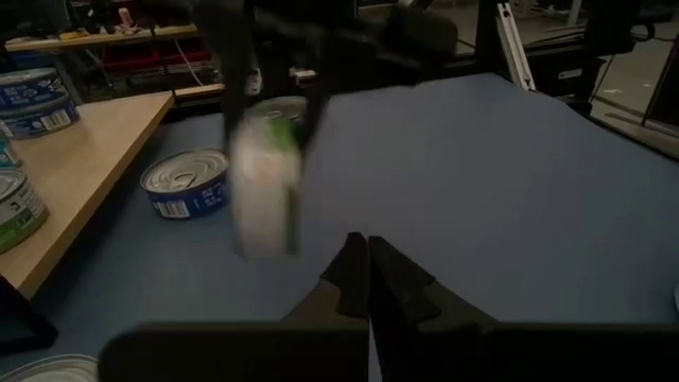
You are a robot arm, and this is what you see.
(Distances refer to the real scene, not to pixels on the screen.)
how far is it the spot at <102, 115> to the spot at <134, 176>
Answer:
roughly 139 millimeters
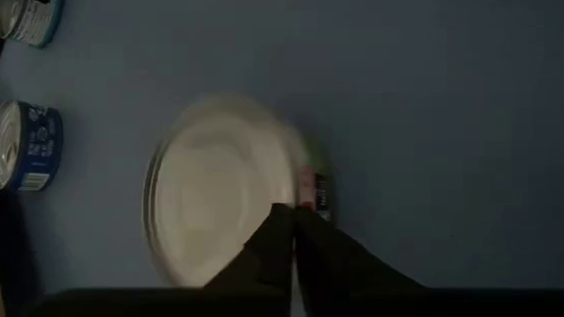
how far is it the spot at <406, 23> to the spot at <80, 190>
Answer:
roughly 262 millimeters
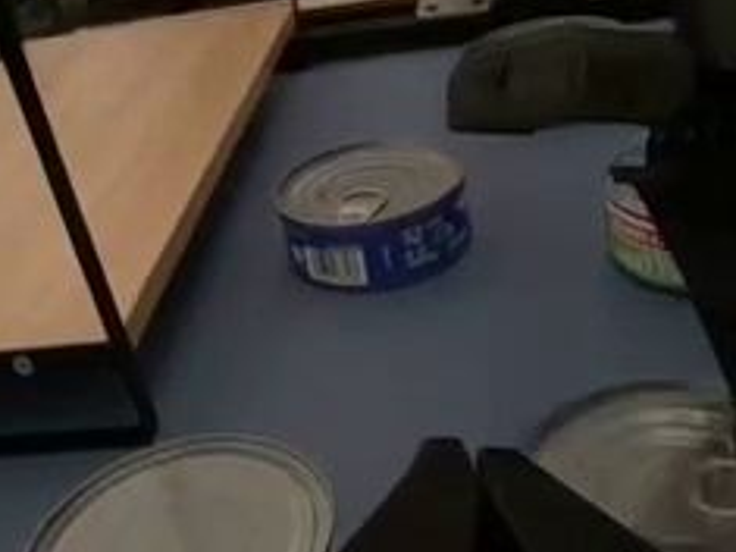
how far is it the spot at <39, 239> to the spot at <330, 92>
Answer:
roughly 266 millimeters
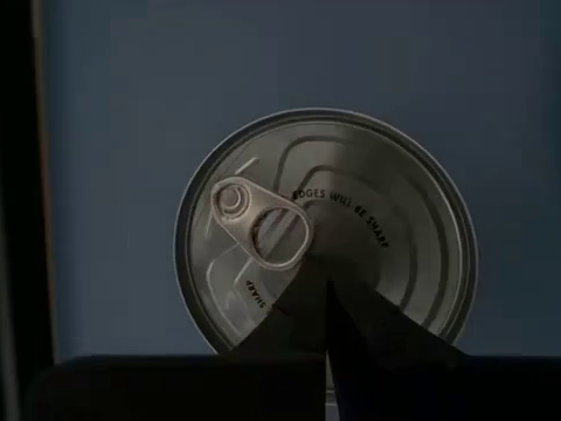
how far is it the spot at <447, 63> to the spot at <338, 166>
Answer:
roughly 45 millimeters
